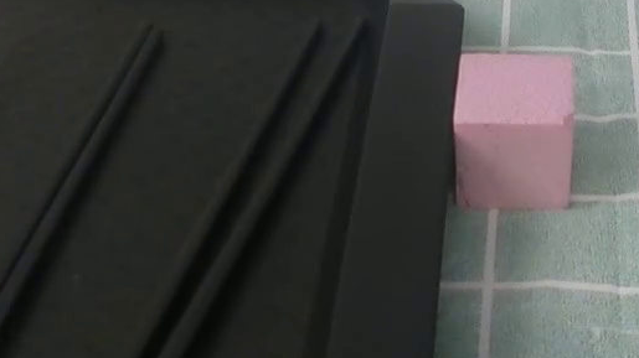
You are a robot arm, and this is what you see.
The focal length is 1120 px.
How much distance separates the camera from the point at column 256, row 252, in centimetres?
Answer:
Approximately 35.7 centimetres
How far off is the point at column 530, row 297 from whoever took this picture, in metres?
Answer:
Approximately 0.326 metres
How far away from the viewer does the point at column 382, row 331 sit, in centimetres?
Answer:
Approximately 29.1 centimetres
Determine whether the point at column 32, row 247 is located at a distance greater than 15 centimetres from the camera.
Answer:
Yes
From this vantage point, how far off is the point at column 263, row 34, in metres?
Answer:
Approximately 0.453 metres
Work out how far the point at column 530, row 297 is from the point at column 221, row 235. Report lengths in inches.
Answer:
Approximately 4.0 inches
